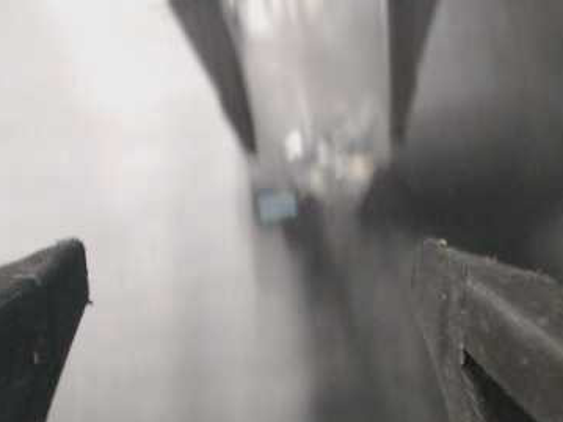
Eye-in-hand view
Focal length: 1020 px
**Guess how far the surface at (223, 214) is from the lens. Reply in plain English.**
I'd estimate 49.7 cm.

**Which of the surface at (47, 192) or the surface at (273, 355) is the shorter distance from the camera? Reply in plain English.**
The surface at (273, 355) is closer.

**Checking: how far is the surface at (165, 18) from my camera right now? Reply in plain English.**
The depth is 58.7 cm.

